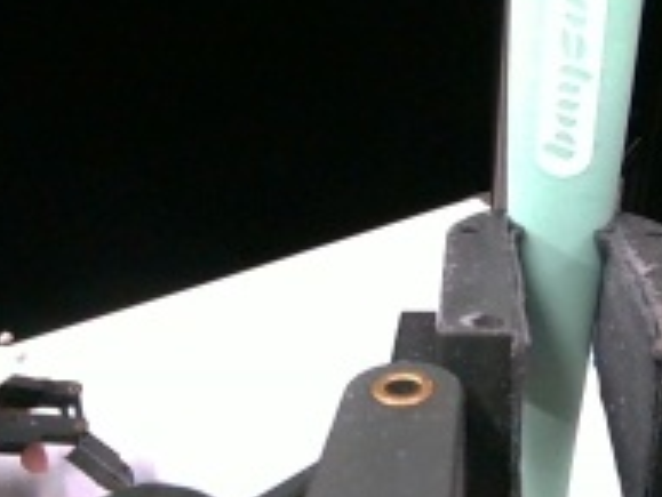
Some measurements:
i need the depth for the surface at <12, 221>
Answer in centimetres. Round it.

Approx. 121 centimetres

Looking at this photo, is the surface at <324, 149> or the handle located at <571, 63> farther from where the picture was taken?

The surface at <324, 149>

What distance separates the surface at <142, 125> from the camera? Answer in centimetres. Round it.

Approx. 120 centimetres

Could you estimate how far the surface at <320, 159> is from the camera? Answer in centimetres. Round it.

Approx. 135 centimetres

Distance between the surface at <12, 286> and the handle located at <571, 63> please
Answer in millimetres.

Approx. 1289 millimetres

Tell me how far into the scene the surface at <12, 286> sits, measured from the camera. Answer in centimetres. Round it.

Approx. 127 centimetres

